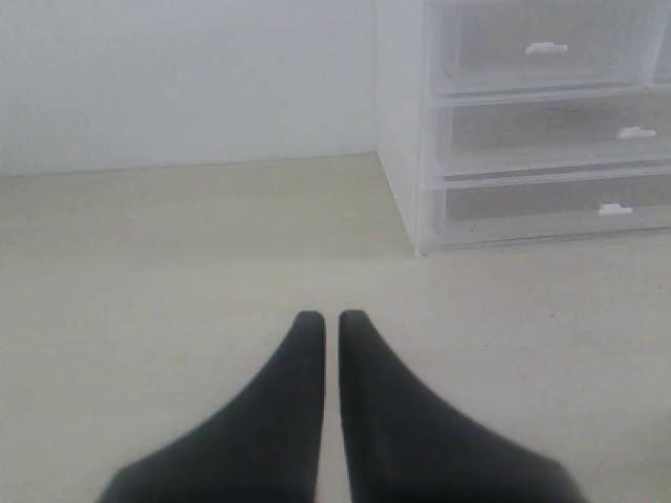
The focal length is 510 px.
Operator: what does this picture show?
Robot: a mostly empty pale surface with a white unit of drawers at the upper right, a plain wall behind, and two dark gripper fingers at the bottom.
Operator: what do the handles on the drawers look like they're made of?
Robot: they look like white plastic, though it's hard to be certain.
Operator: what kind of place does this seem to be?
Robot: a bare indoor space with a pale floor
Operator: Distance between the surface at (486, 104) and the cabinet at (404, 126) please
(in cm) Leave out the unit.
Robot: 8.8
